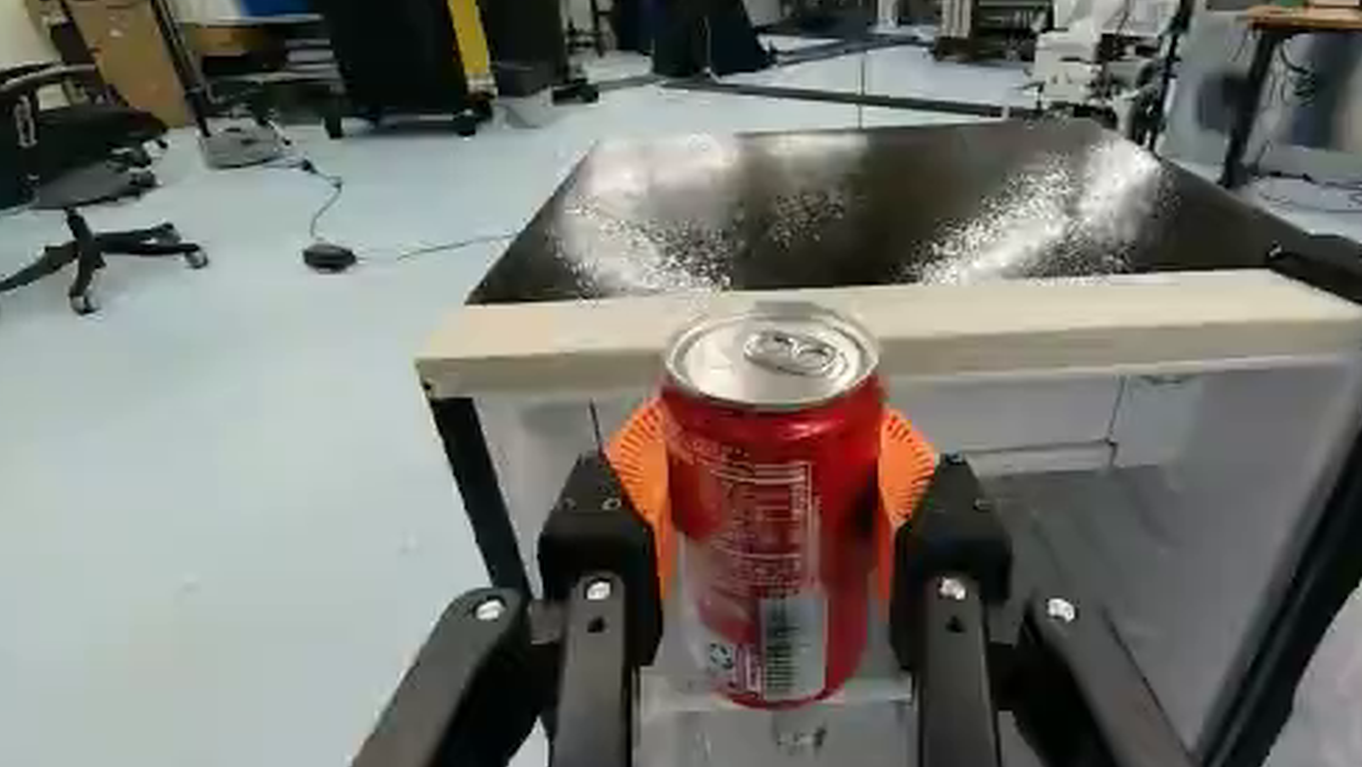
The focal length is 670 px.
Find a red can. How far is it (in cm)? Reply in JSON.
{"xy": [784, 474], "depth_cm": 15.3}
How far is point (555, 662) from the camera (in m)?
0.118
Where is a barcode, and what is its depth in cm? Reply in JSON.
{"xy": [790, 620], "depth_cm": 18.1}
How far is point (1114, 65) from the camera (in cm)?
271.1
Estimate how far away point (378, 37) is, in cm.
386.5
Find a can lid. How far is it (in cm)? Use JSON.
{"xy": [784, 356], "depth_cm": 17.2}
